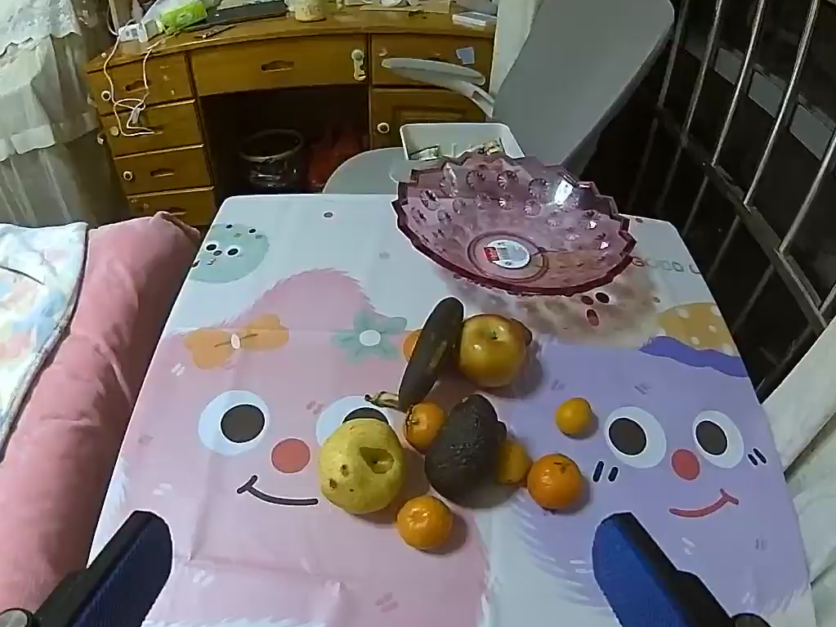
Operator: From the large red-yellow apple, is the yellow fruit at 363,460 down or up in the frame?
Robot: down
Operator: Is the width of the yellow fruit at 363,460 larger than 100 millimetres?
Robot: no
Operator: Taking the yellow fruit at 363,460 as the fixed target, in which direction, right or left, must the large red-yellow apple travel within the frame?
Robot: left
